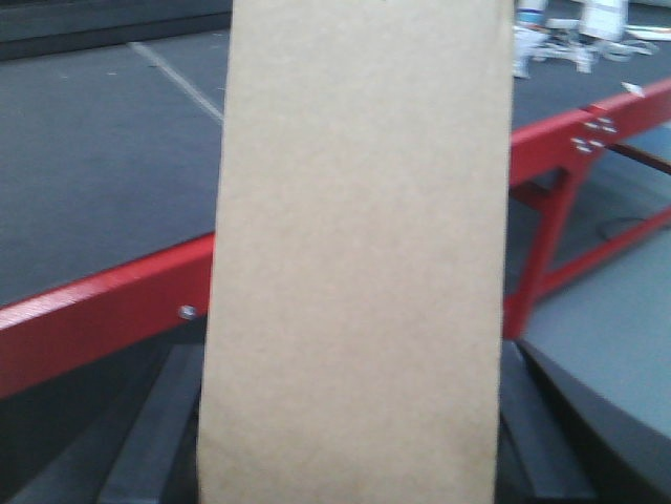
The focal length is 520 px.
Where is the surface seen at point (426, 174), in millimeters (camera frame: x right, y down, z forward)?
(16, -10, 89)

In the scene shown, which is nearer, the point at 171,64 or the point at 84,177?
the point at 84,177

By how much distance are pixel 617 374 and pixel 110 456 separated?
1621 mm

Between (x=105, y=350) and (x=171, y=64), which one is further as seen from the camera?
(x=171, y=64)

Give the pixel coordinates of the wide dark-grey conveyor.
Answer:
(95, 158)

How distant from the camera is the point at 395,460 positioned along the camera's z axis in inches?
3.42

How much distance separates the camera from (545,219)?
116.5 cm

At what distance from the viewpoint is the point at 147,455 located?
0.077 meters

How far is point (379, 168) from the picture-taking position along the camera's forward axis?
90mm

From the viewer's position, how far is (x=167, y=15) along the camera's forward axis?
130.3cm

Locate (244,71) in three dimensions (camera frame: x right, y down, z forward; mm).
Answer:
(-16, -29, 92)

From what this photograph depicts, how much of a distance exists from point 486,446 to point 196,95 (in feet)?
3.407

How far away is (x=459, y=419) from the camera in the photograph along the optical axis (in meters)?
0.087

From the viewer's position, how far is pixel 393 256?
0.089m

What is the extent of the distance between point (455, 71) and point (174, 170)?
2.453 feet

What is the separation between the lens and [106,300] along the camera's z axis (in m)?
0.580

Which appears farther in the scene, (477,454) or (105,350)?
(105,350)

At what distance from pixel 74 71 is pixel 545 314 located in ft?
4.697
